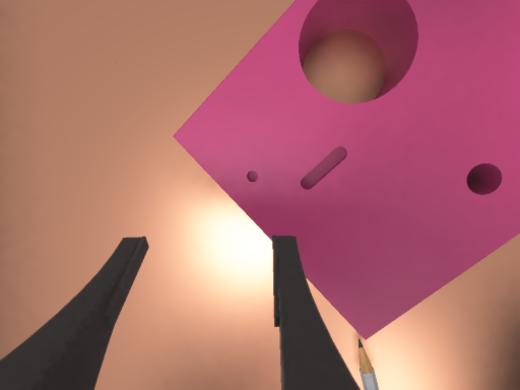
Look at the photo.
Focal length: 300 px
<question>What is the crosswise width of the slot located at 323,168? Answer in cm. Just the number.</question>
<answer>0.5</answer>
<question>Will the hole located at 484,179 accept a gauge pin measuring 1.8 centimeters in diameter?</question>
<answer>no</answer>
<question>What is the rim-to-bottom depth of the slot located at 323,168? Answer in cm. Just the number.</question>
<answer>0.6</answer>
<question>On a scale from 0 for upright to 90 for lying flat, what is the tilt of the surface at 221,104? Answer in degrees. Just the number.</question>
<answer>90</answer>
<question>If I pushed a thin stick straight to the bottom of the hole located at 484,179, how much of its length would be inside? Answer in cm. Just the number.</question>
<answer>2.1</answer>
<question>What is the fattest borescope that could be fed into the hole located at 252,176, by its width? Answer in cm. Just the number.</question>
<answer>0.4</answer>
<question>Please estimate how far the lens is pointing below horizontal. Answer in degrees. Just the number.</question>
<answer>76</answer>
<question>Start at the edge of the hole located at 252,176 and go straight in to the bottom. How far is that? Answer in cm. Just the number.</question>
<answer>0.4</answer>
